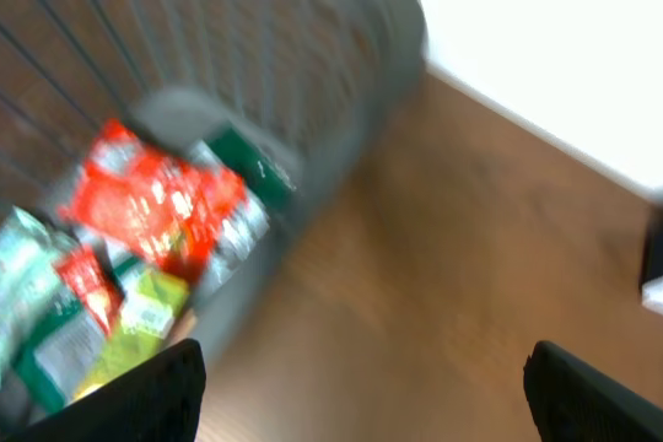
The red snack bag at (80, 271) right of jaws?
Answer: no
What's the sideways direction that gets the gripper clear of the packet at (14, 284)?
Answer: right
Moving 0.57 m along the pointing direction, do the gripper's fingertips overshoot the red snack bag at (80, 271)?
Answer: yes
